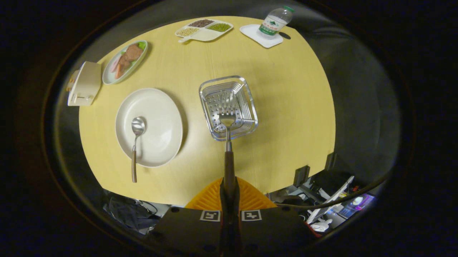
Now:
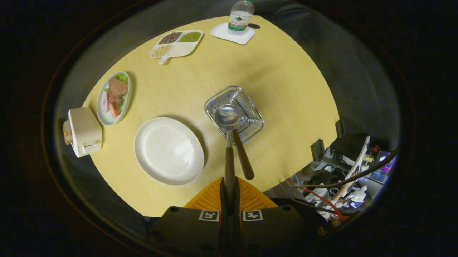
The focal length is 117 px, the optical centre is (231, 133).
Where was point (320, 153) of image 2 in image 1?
[302, 179]
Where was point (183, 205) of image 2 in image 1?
[141, 187]
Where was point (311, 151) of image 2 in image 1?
[294, 175]
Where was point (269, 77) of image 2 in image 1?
[279, 85]
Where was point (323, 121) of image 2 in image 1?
[317, 149]
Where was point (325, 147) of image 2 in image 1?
[309, 175]
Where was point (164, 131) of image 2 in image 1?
[151, 105]
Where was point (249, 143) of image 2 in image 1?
[231, 144]
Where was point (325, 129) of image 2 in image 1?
[315, 157]
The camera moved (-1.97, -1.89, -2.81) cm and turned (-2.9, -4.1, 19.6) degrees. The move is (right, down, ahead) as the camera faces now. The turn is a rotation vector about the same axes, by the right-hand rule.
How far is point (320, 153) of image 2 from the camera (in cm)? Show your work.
Same point in image 1: (302, 179)
Lens distortion: too large to triangulate
Depth by eye ≈ 33.3 cm
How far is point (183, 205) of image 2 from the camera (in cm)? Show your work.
Same point in image 1: (141, 187)
Lens distortion: too large to triangulate
Depth by eye ≈ 31.1 cm
